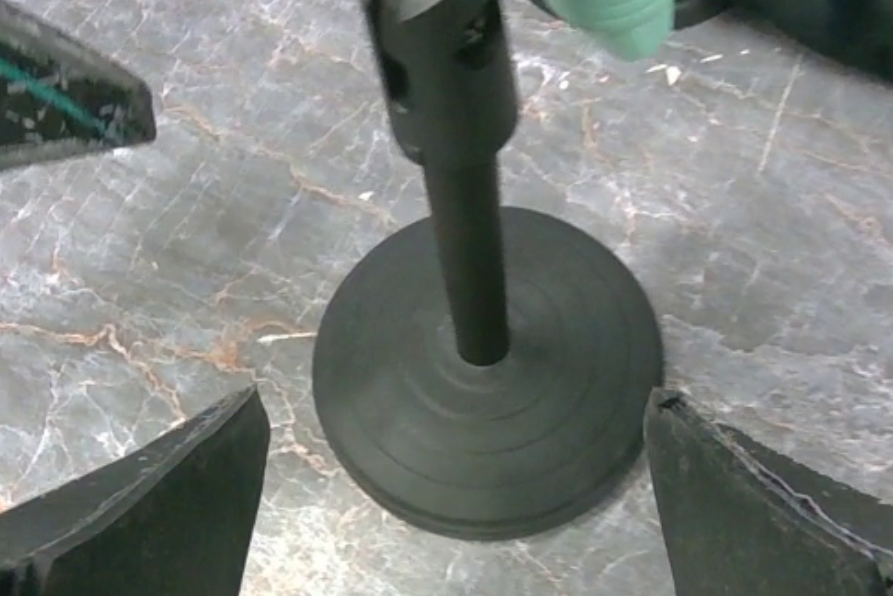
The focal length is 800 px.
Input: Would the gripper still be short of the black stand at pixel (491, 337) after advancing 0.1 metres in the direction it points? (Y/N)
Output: N
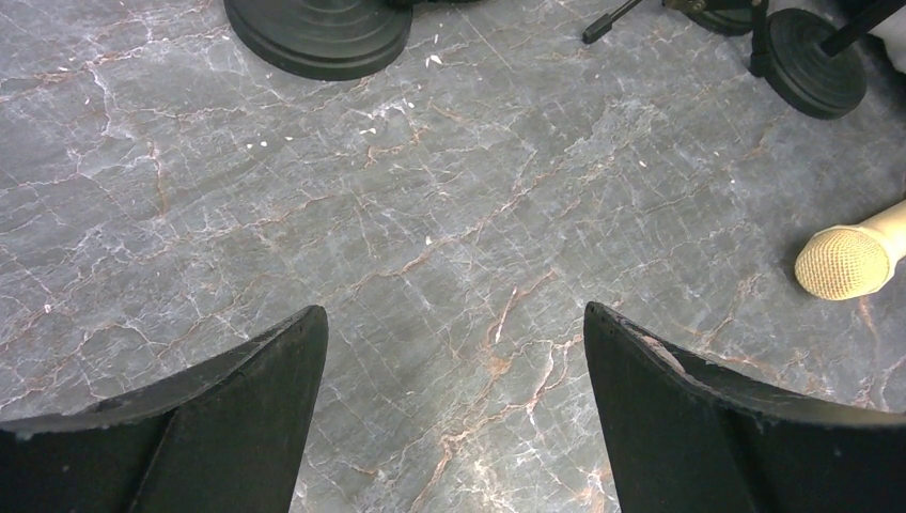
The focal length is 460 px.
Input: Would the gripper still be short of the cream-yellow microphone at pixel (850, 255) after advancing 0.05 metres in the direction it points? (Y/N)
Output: Y
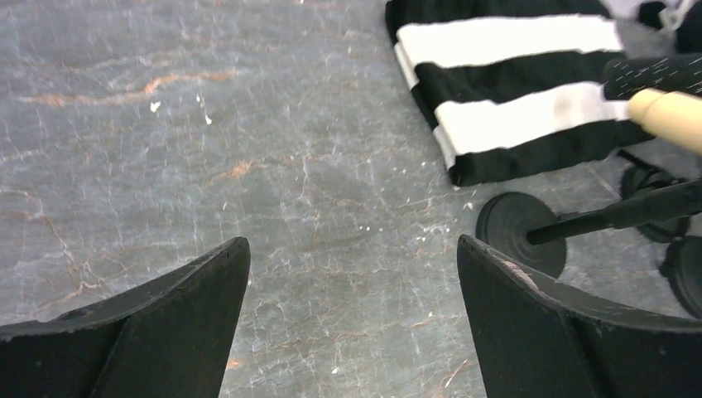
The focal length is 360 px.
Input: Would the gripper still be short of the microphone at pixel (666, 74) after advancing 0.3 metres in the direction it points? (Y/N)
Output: N
